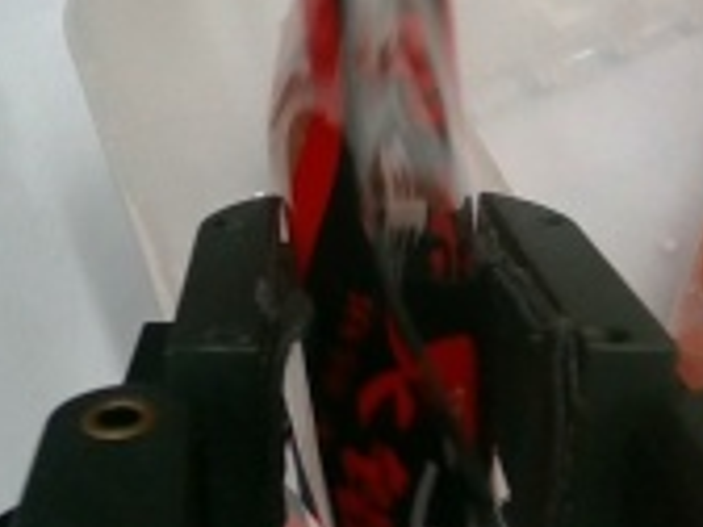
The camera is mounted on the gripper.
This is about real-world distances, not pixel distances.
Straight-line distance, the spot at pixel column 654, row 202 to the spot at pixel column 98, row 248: 5.9 in.
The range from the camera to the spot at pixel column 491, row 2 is 9.3 in.
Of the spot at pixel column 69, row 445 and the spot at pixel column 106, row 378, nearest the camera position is the spot at pixel column 69, row 445.
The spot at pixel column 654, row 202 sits 9.6 in from the camera.
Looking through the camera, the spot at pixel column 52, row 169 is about 10.4 in away.
